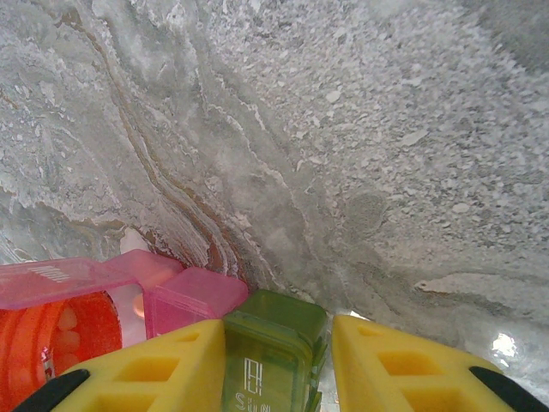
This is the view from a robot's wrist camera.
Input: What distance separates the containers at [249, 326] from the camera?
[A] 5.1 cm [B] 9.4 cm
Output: B
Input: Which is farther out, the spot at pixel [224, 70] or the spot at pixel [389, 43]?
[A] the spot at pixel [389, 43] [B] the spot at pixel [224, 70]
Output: B
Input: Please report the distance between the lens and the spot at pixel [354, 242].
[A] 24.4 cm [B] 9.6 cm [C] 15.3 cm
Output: B
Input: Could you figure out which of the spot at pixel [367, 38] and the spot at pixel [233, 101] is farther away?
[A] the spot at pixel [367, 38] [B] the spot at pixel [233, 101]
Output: B
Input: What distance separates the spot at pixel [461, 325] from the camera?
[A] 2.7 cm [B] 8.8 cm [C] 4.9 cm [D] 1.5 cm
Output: B
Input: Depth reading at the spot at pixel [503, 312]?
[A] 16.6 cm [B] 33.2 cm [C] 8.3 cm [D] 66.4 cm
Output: C
